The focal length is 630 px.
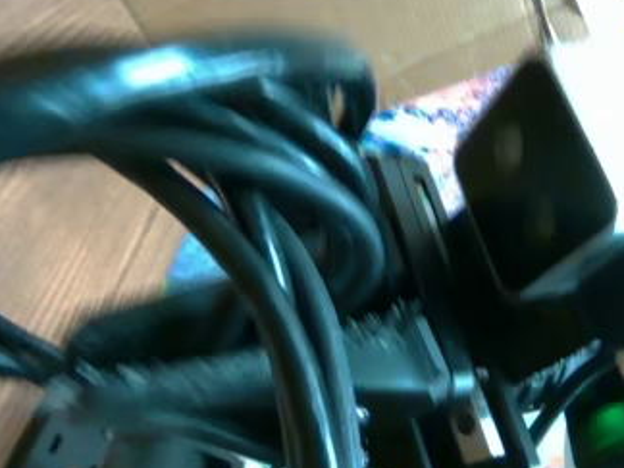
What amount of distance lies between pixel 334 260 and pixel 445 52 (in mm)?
664

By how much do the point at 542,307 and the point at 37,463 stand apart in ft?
1.309

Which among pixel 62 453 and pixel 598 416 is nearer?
pixel 598 416

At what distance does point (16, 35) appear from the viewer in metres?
0.576

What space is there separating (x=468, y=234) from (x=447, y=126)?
66.3 cm

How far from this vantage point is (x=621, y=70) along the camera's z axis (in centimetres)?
13.0

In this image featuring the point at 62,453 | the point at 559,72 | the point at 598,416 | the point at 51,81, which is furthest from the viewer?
the point at 62,453

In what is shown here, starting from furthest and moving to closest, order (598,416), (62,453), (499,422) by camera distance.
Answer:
(62,453)
(598,416)
(499,422)

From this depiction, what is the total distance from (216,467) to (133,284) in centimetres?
29.8

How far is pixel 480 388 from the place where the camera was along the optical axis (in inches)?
6.36

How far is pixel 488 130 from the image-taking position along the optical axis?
0.145 metres

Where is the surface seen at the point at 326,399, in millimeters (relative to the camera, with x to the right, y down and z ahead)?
(2, 21, 77)

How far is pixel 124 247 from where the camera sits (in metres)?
0.622

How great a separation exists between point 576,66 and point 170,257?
602 millimetres

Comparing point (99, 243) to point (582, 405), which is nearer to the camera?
point (582, 405)

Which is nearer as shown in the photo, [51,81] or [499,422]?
[51,81]

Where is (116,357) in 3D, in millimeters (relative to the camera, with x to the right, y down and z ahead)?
(-39, 25, 126)

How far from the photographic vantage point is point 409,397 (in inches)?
5.66

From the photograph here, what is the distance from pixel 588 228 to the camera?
12.1cm

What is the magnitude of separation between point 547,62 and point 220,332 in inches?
3.45

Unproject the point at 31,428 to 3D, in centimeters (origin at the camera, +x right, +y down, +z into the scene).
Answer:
(-20.1, 14.0, 44.9)

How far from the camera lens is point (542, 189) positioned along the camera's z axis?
5.18 inches

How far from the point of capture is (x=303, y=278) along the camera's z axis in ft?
0.289
